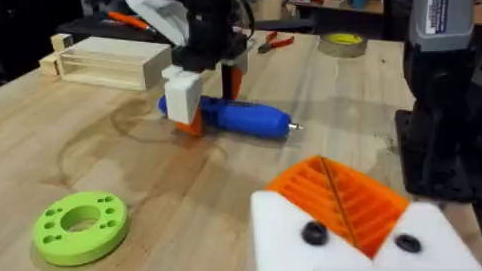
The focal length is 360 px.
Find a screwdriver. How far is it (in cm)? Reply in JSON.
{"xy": [242, 117], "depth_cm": 50.8}
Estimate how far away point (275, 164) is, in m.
0.47
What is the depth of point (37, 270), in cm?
33.5
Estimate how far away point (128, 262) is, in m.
0.34
